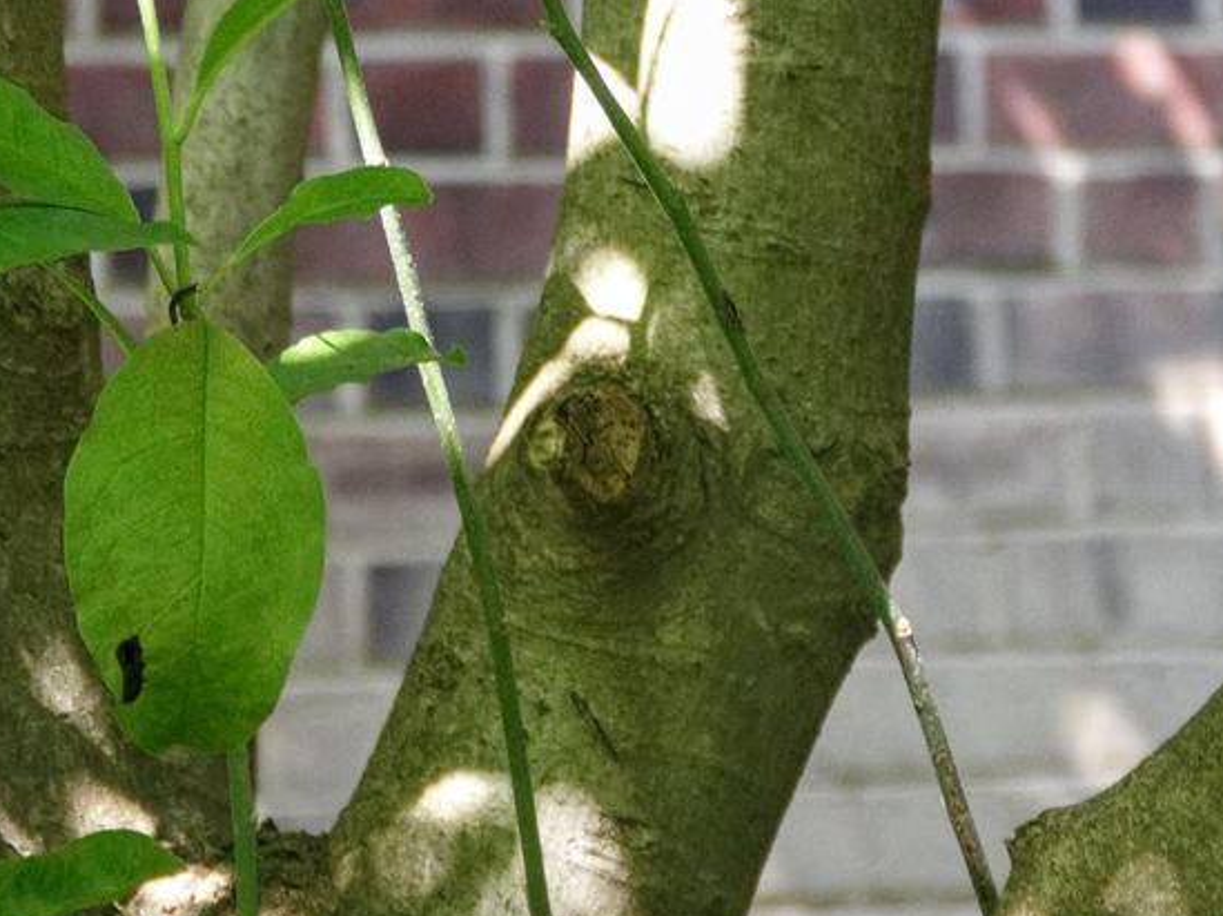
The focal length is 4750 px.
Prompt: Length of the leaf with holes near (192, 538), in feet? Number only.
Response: 0.4

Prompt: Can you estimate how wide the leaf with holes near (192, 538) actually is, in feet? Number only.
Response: 0.2

